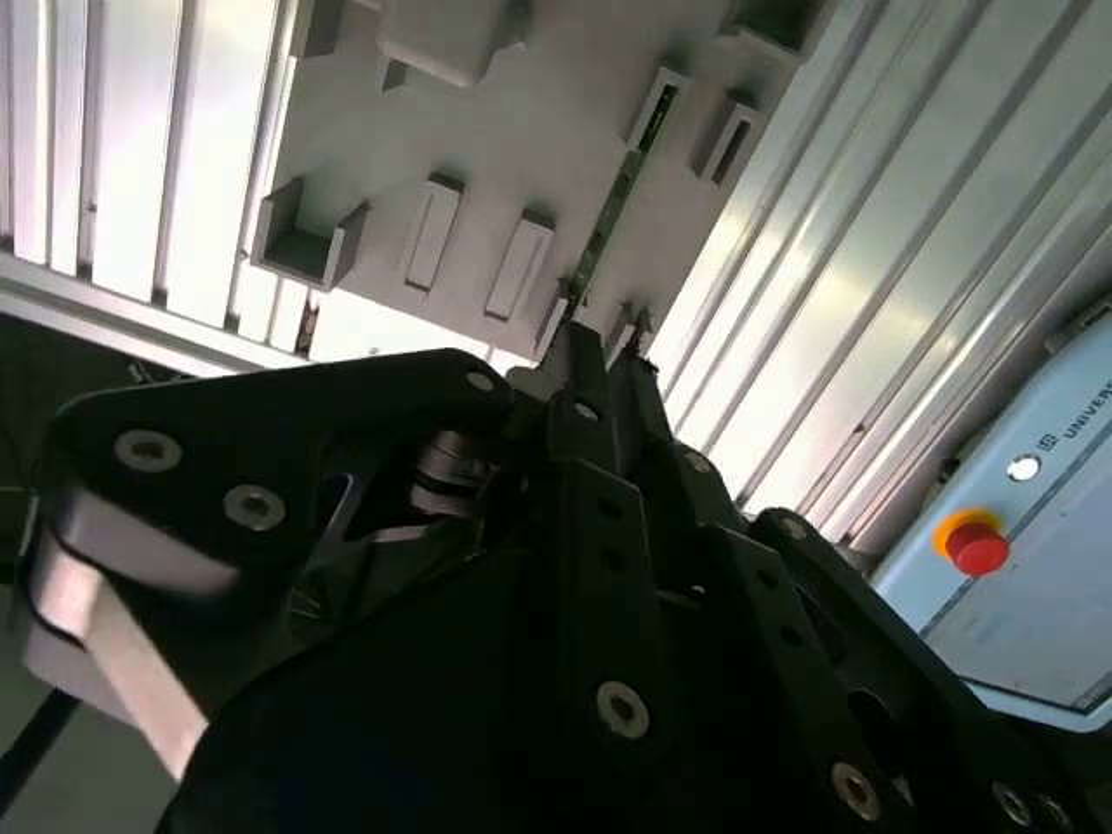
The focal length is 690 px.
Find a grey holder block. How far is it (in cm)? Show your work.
Position in the image: (310, 259)
Edges: (259, 215), (356, 251)
Span in pixels = sqrt((356 - 259)**2 + (251 - 215)**2) = 103 px
Actual span ~ 4.5 cm
Depth = focal length * actual span / span in pixels = 690 * 4.5 / 103 = 30.1 cm
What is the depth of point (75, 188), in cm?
34.1
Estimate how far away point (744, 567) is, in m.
0.093
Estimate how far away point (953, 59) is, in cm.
30.4
